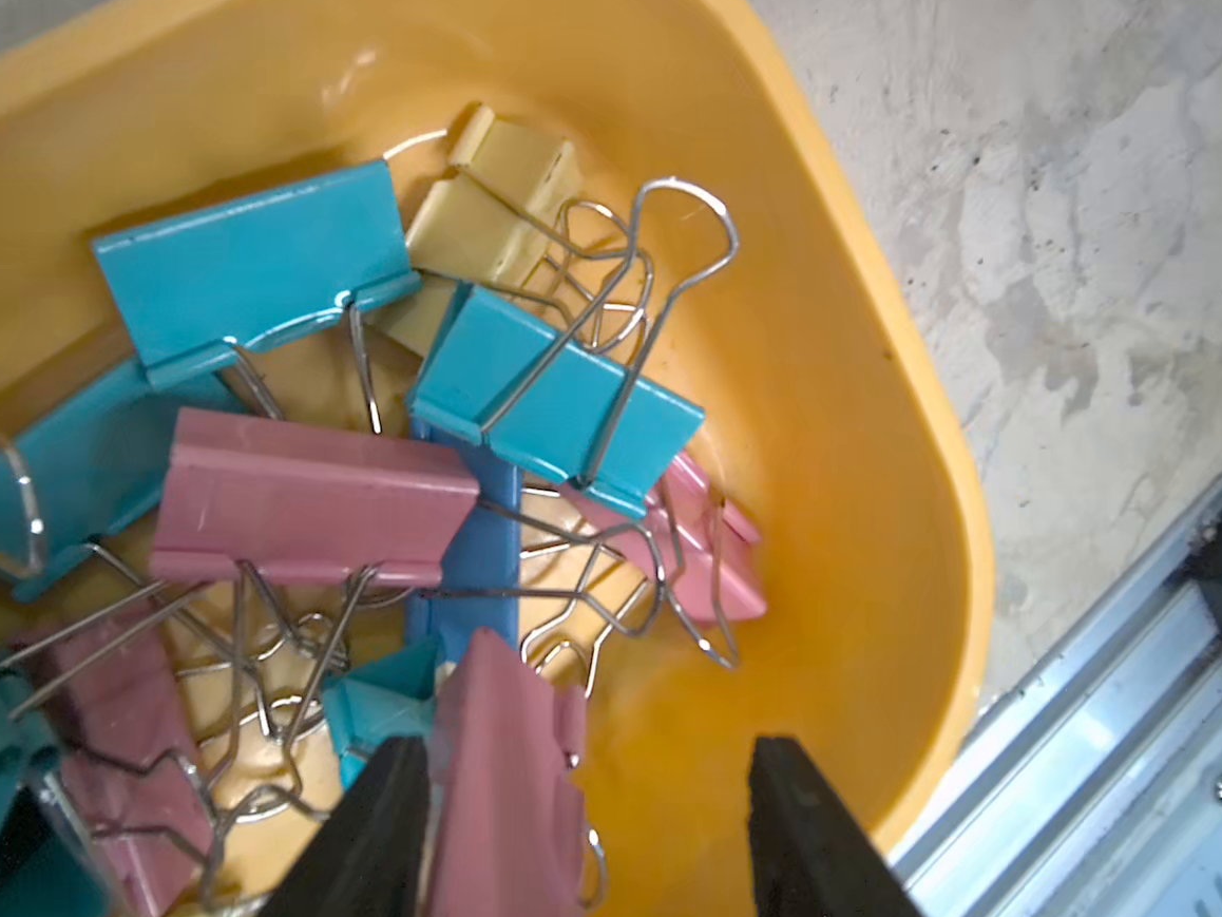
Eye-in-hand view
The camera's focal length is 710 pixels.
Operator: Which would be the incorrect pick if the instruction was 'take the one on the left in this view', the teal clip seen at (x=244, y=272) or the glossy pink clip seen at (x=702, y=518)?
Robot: the glossy pink clip
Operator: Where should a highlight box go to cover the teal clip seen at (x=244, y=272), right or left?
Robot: left
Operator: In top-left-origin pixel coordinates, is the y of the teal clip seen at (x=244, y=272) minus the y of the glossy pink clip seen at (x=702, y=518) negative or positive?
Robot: negative
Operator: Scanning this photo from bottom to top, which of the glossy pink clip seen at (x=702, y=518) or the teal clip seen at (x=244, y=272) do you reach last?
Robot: the teal clip
